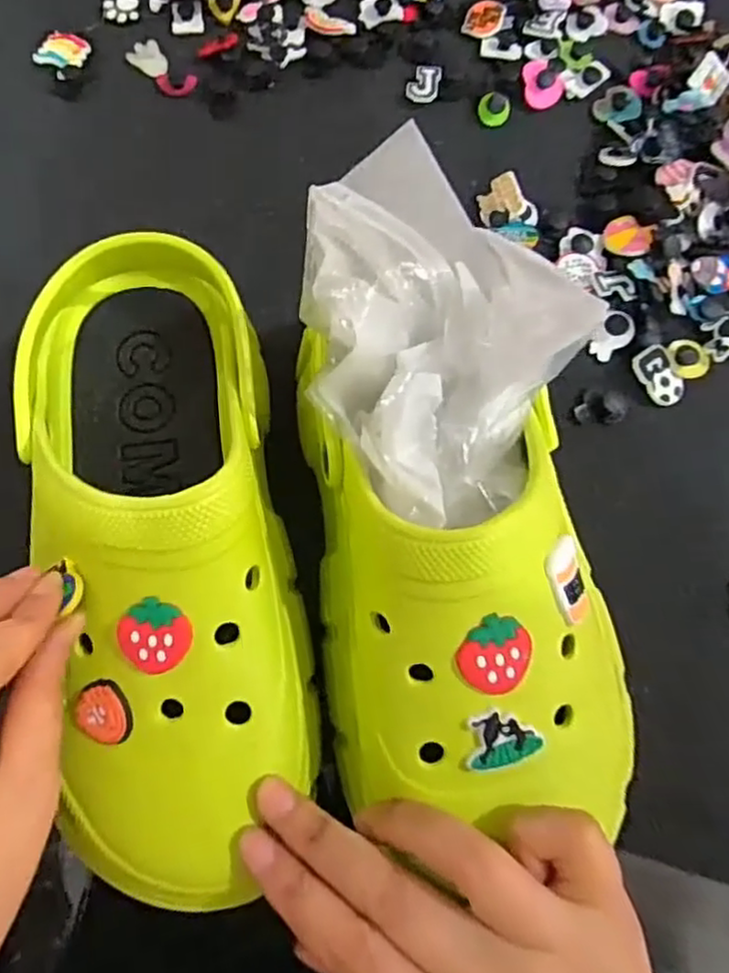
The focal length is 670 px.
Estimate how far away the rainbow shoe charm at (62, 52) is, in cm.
42.3
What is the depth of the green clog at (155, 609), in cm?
26.4
